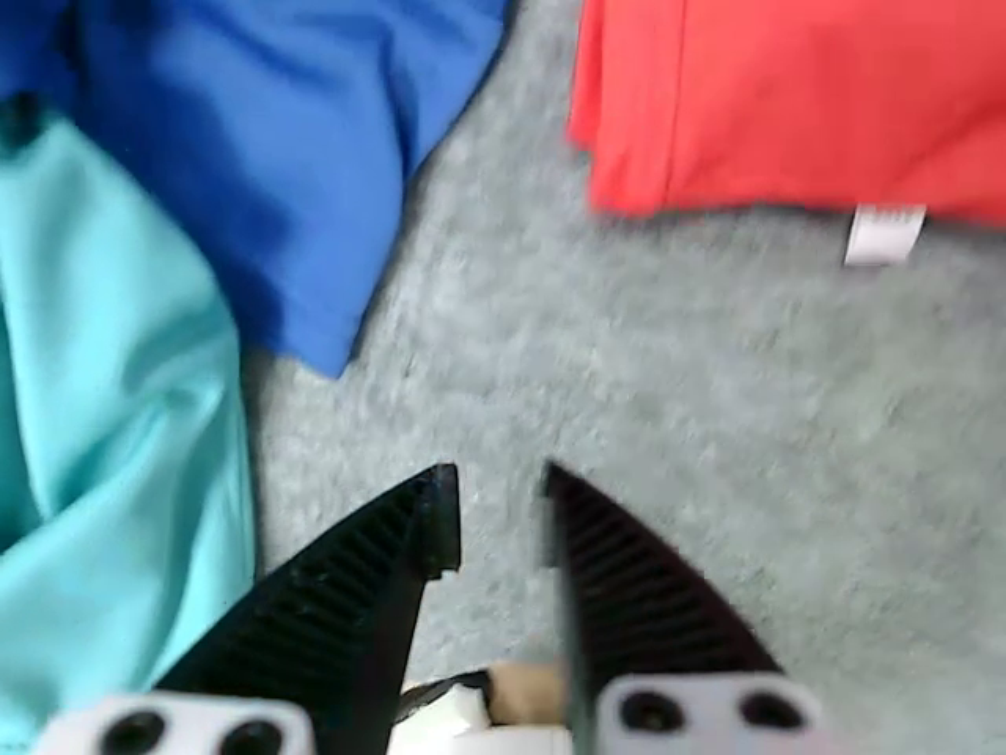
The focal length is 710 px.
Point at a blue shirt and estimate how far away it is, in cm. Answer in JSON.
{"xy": [285, 142], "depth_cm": 16.6}
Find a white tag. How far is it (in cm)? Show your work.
Position in the image: (884, 235)
Opposite edges: (848, 235), (918, 235)
Span in pixels = 918 - 848 = 70 px
Physical span: about 1.7 cm
Distance from the camera = focal length * physical span / span in pixels = 710 * 1.7 / 70 = 17.2 cm
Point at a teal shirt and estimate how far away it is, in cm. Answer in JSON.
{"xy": [95, 474], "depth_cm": 16.3}
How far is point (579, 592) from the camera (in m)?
0.094
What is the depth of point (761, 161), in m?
0.161
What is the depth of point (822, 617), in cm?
23.8
